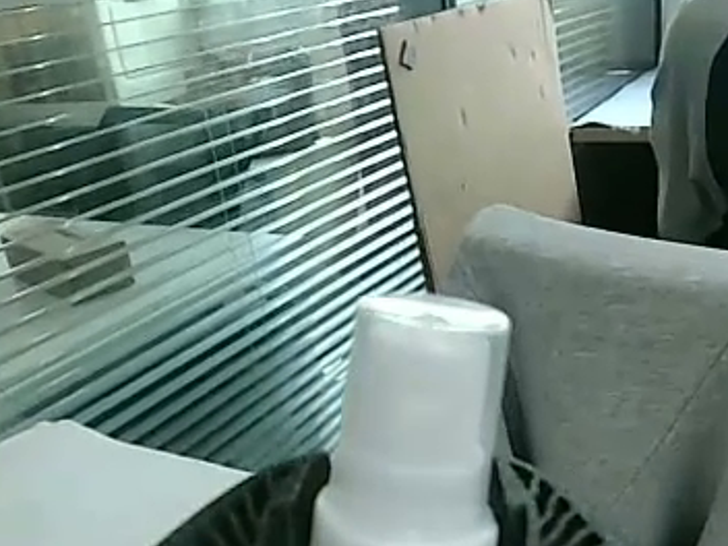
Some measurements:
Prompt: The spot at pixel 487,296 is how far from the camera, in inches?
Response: It's 19.6 in away.

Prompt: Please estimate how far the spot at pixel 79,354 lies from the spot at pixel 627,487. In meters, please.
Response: 0.605 m

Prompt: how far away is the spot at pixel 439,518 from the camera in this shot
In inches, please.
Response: Somewhere near 4.7 in.

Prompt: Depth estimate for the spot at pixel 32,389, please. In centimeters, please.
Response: Its depth is about 88.6 cm.

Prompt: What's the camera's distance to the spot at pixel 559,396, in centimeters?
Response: Roughly 49.7 cm.

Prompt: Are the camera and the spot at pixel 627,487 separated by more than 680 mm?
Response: no

